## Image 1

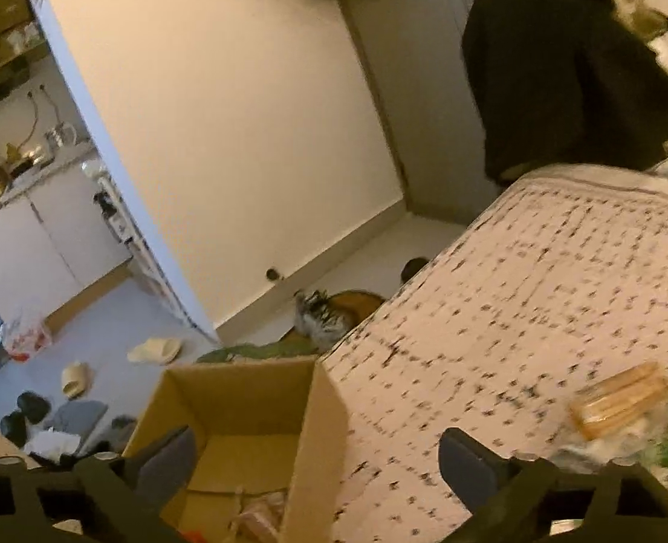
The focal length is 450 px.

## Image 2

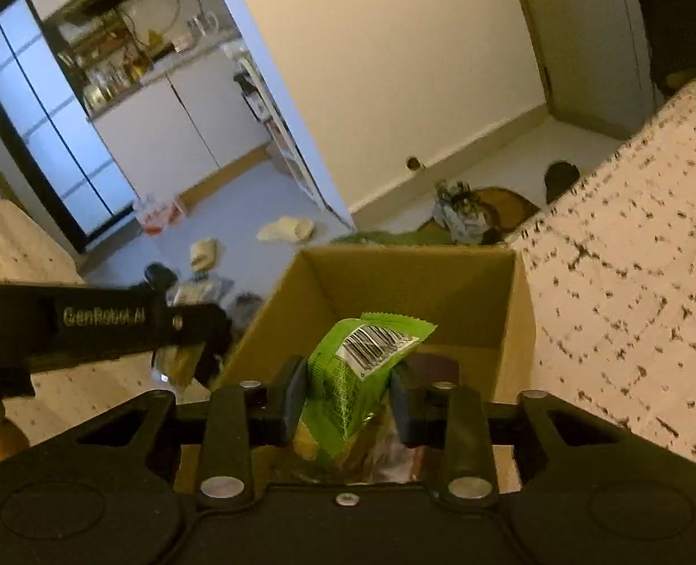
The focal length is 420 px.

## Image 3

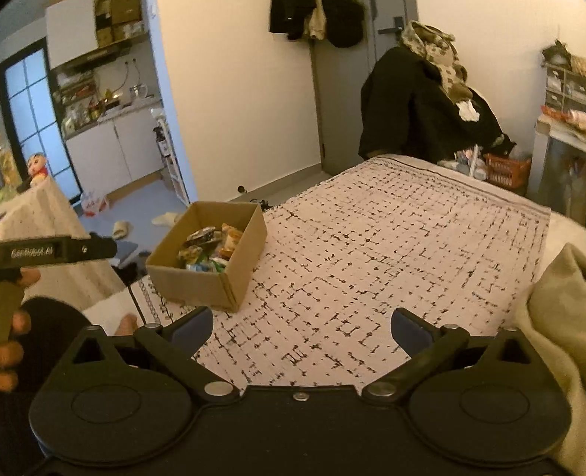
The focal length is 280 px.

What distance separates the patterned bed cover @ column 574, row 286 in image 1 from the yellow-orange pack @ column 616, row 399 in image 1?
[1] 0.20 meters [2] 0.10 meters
[1]

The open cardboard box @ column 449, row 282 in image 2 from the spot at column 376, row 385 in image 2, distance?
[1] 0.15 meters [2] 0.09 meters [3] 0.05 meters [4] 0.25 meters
[1]

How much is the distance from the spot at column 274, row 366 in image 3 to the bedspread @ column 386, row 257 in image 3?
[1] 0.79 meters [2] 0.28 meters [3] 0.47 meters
[2]

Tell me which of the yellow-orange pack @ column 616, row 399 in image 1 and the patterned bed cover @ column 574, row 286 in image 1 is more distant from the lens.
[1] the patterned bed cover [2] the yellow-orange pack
[1]

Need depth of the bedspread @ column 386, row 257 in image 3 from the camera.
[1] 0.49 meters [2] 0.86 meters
[1]

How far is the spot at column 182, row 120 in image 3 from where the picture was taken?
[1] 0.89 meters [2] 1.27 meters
[2]

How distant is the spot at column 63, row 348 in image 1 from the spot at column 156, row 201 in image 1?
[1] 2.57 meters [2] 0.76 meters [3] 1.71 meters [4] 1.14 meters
[4]

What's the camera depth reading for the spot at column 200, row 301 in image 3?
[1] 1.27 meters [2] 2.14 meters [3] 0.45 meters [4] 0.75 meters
[3]

